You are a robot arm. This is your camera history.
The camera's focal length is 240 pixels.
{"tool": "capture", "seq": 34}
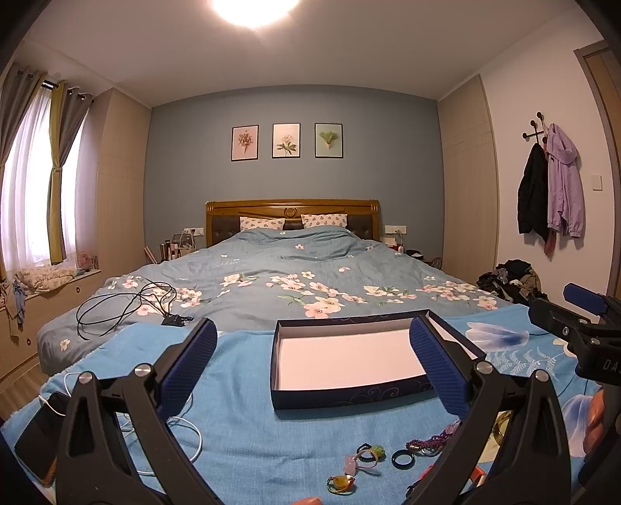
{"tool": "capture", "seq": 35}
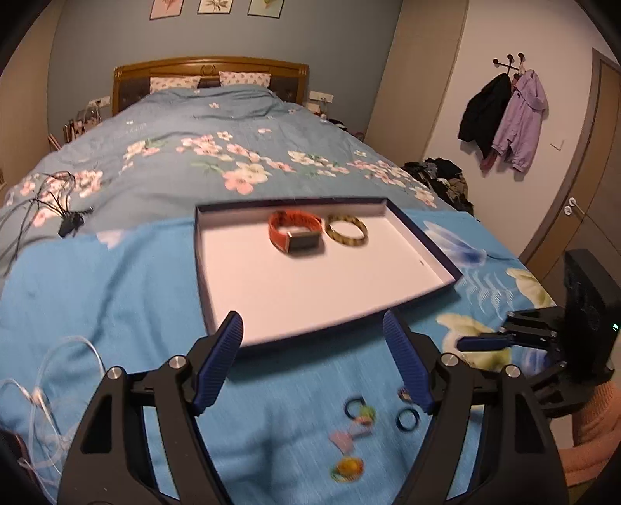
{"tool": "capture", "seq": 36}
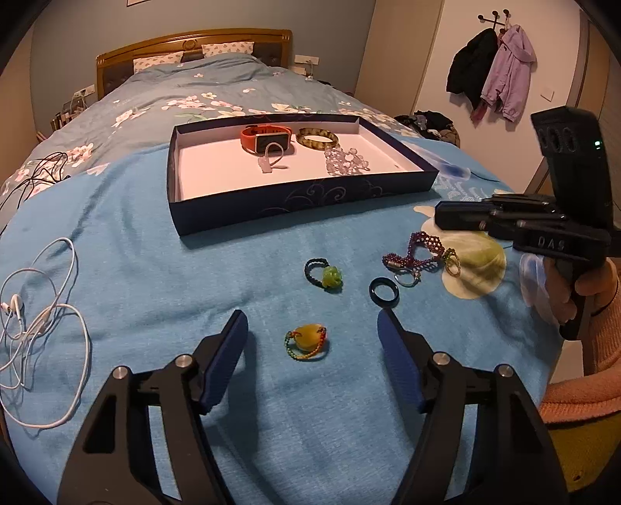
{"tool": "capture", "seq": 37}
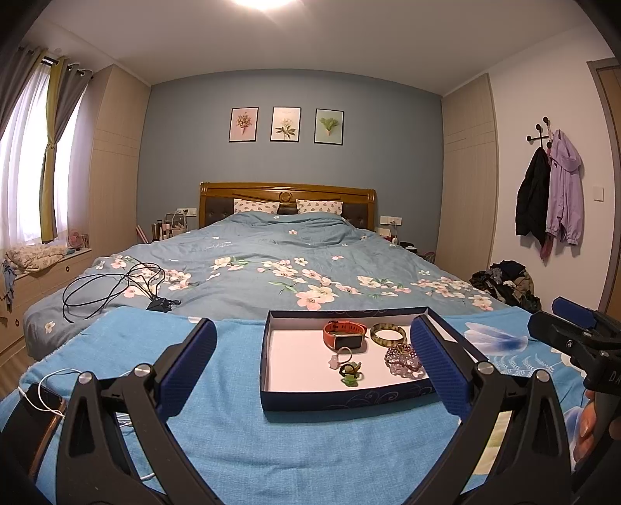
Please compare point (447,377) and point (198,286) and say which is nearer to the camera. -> Point (447,377) is closer to the camera.
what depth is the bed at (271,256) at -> Around 0.98 m.
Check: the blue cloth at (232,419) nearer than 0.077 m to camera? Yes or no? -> no
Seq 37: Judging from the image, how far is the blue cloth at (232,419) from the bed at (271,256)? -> I'd say 0.81 m.
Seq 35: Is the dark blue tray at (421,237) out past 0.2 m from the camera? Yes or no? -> yes
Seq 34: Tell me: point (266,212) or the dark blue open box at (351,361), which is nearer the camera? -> The dark blue open box at (351,361) is nearer.
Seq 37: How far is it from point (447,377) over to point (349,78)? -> Looks like 2.89 m.
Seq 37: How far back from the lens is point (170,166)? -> I'd estimate 2.23 m.
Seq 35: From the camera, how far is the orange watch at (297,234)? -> It's roughly 0.26 m from the lens.
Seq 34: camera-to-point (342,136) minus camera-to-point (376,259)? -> Approximately 0.83 m.
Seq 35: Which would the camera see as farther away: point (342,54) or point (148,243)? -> Point (342,54) is further.
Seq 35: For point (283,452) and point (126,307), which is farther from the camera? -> Point (126,307), by depth.
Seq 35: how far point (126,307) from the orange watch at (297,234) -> Straight line: 0.20 m.
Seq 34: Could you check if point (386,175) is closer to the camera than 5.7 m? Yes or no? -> yes
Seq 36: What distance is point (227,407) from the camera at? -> It's 0.10 m away.
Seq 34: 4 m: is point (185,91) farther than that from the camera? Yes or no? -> no
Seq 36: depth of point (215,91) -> 0.76 m.
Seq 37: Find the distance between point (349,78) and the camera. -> It's about 2.15 m away.
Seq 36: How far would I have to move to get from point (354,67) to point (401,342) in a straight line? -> My estimate is 2.88 m.
